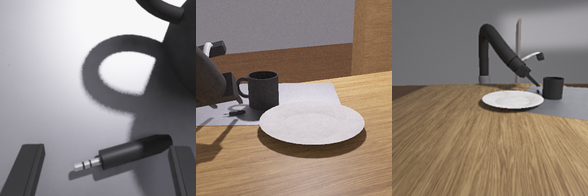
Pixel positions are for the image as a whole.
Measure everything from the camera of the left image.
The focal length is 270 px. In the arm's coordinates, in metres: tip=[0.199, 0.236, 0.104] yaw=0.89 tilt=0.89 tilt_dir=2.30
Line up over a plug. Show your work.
Plug: at (128, 152)
Going straight down, the gripper lands at: (98, 150)
Gap right in the picture ≈ 0.014 m
Gap up in the picture ≈ -0.001 m
Picture right, in the arm's axes = (cos(yaw), sin(yaw)) = (cos(0.89), sin(0.89)) = (0.629, 0.777)
Picture up, in the arm's axes = (-sin(yaw), cos(yaw)) = (-0.777, 0.629)
Move = gap right × picture right + gap up × picture up = 0.014 × (0.629, 0.777) + (-0.001) × (-0.777, 0.629) = (0.010, 0.010) m
New position = tip + move = (0.199, 0.236) + (0.010, 0.010) = (0.209, 0.246) m
Length of the move = √(0.010² + 0.010²) = 0.014 m
Already lined up (within 0.02 m)? 0.014 < 0.02, so yes
